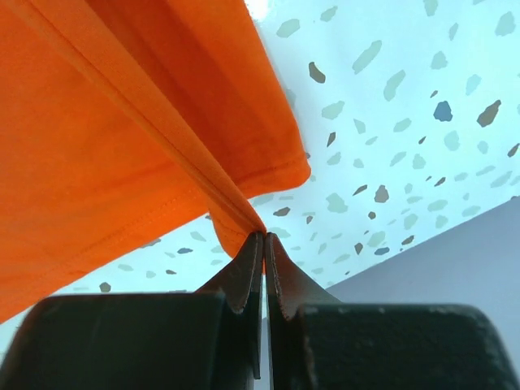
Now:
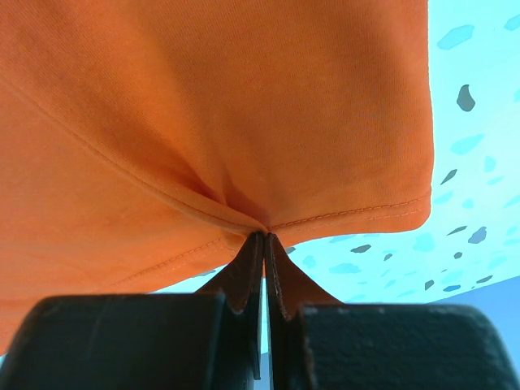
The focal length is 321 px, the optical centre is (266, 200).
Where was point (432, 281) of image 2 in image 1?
[360, 244]
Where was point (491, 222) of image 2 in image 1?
[387, 180]
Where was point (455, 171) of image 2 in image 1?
[334, 133]
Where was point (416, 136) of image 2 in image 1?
[280, 101]
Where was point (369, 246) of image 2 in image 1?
[288, 209]
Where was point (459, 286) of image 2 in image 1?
[388, 248]
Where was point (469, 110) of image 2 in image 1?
[322, 82]
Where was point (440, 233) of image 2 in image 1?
[347, 193]
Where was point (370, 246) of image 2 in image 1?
[289, 209]
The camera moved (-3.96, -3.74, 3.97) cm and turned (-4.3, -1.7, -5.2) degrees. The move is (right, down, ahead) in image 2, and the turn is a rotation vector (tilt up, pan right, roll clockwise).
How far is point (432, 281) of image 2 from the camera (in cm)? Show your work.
Match in image 1: (360, 244)
Lens distortion: small
Corrected for the turn = (360, 244) rotated by (4.3, 1.7, 5.2) degrees = (366, 229)
Parallax in x = 366 − 432 = -66 px
Pixels from centre = 366 − 266 = 100 px
Depth = (focal length × move right − pixels from centre × move ahead) / parallax = (321 × (-3.96) − 100 × 3.97) / (-66) = (-1271.16 − 397) / (-66) = -1668.16 / (-66) = 25.3 cm
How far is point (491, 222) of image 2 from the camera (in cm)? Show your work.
Match in image 1: (387, 180)
Lens distortion: small
Corrected for the turn = (387, 180) rotated by (4.3, 1.7, 5.2) degrees = (401, 167)
Parallax in x = 401 − 491 = -90 px
Pixels from centre = 401 − 266 = 135 px
Depth = (focal length × move right − pixels from centre × move ahead) / parallax = (321 × (-3.96) − 135 × 3.97) / (-90) = (-1271.16 − 535.95) / (-90) = -1807.11 / (-90) = 20.1 cm
